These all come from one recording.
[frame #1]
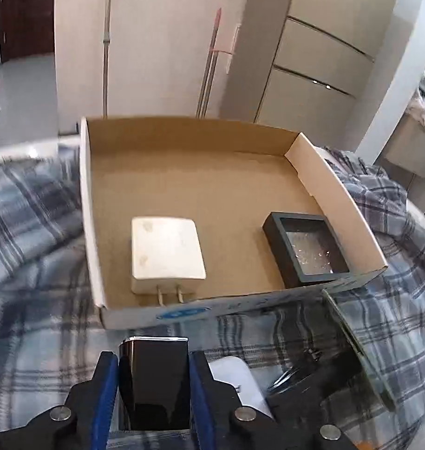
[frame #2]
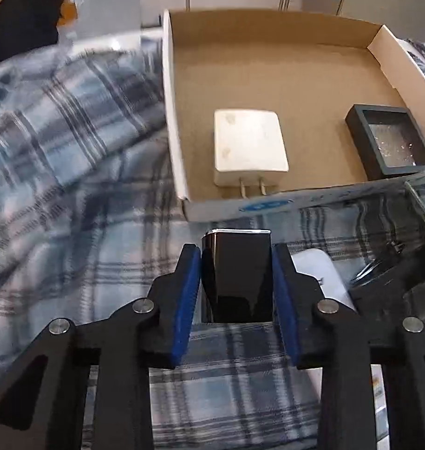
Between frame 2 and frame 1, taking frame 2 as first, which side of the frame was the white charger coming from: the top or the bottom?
the top

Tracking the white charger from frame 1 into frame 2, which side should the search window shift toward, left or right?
right

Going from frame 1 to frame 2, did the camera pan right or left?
left

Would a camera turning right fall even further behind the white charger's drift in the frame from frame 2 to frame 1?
yes

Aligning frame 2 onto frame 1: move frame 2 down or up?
down

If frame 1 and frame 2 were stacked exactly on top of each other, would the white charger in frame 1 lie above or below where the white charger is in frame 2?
below

